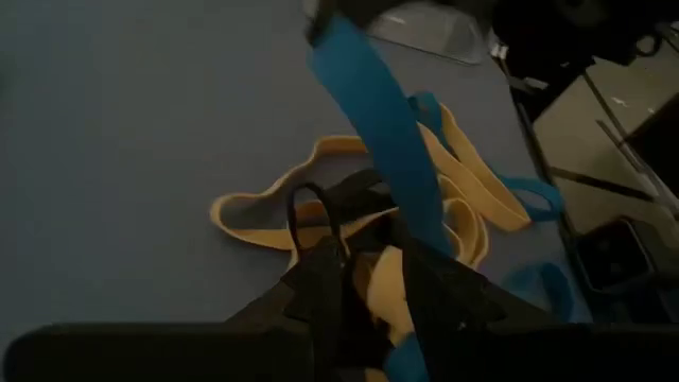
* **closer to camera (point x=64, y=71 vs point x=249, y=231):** Point x=249, y=231.
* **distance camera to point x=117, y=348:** 4 cm.
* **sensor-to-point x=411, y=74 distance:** 37 cm.
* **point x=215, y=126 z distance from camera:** 25 cm.
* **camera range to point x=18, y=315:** 15 cm.
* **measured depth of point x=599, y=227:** 25 cm.
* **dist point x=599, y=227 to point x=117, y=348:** 30 cm.
